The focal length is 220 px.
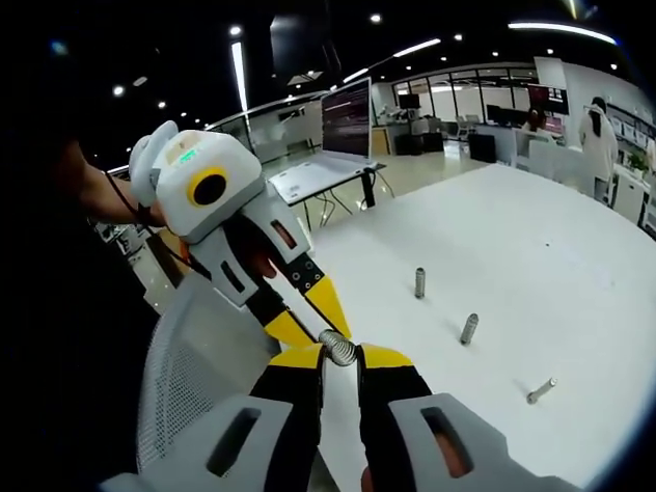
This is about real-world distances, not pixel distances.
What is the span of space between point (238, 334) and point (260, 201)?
23.7 centimetres

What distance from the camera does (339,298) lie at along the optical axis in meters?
0.387

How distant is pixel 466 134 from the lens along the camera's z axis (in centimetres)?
400.2

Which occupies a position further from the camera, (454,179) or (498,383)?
(454,179)

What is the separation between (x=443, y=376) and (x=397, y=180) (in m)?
3.415

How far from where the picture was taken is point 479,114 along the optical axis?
152.61 inches

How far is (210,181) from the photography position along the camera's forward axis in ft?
0.354

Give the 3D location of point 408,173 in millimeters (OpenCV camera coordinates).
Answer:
(1361, -1239, 3437)

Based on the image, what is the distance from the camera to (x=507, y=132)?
2801mm

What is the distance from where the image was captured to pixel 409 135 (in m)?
4.440

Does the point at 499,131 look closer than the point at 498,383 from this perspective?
No

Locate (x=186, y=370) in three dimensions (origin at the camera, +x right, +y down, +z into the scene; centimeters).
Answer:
(-16.8, 14.3, 18.8)

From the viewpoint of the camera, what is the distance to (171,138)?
0.108 meters

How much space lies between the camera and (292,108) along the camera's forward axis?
5.247 meters

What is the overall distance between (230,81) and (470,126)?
5813 millimetres

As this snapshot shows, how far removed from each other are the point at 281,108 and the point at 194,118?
2.466 metres

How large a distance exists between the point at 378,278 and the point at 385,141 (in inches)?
205.97

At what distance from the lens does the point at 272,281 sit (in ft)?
1.566

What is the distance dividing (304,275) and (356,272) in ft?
0.978

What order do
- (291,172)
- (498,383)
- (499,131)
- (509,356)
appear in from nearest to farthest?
(498,383) < (509,356) < (291,172) < (499,131)

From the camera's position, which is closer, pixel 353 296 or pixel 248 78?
pixel 353 296

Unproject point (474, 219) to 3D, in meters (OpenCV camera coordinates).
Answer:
(0.383, -0.072, 0.481)

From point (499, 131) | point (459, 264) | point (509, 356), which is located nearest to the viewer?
point (509, 356)
